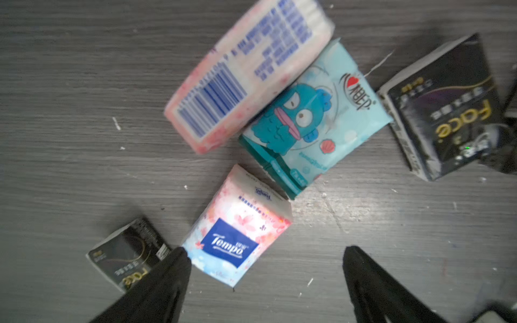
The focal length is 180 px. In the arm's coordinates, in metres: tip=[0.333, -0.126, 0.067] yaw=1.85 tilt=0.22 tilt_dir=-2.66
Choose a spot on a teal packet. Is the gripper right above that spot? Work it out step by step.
Teal packet: at (307, 120)
Going straight down, the gripper lands at: (264, 226)
Error right in the image ≈ 0.023 m
Error up in the image ≈ 0.065 m
Image right, in the arm's axes = (cos(yaw), sin(yaw)) = (cos(1.85), sin(1.85)) = (-0.276, 0.961)
Image up, in the arm's axes = (-sin(yaw), cos(yaw)) = (-0.961, -0.276)
Move = error right × image right + error up × image up = 0.023 × (-0.276, 0.961) + 0.065 × (-0.961, -0.276) = (-0.069, 0.004) m
Goal = tip + move = (0.333, -0.126) + (-0.069, 0.004) = (0.264, -0.122) m
Length of the move = √((-0.069)² + 0.004²) = 0.069 m
Lined up (within 0.02 m)? 0.069 ≥ 0.02, so no
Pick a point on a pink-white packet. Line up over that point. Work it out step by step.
Pink-white packet: at (238, 237)
Going straight down, the gripper lands at: (264, 226)
Error right in the image ≈ -0.018 m
Error up in the image ≈ -0.009 m
Image right, in the arm's axes = (cos(yaw), sin(yaw)) = (cos(1.85), sin(1.85)) = (-0.276, 0.961)
Image up, in the arm's axes = (-sin(yaw), cos(yaw)) = (-0.961, -0.276)
Move = error right × image right + error up × image up = -0.018 × (-0.276, 0.961) + (-0.009) × (-0.961, -0.276) = (0.014, -0.015) m
Goal = tip + move = (0.333, -0.126) + (0.014, -0.015) = (0.347, -0.141) m
Length of the move = √(0.014² + (-0.015)²) = 0.021 m
Lined up before the move (within 0.02 m)? 0.021 ≥ 0.02, so no
